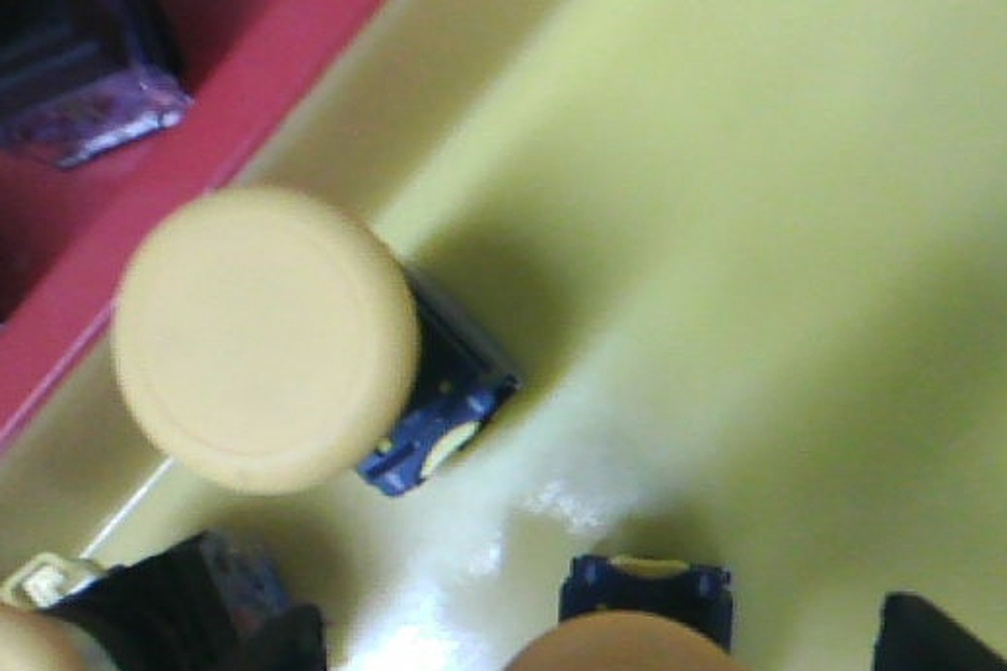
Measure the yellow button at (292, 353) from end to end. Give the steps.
Physical size ≈ 3.9 cm
Endpoints: (126, 270), (401, 408)
Apparent size = √((401 - 126)² + (408 - 270)²) = 308 px
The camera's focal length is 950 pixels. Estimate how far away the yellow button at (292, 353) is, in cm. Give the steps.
Distance from the camera = focal length · physical size / apparent size = 950 · 3.9 / 308 = 12.0 cm
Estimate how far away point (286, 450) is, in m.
0.121
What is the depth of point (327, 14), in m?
0.166
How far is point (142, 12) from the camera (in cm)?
18.4
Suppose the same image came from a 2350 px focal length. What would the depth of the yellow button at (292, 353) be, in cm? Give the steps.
Distance from the camera = focal length · physical size / apparent size = 2350 · 3.9 / 308 = 29.8 cm
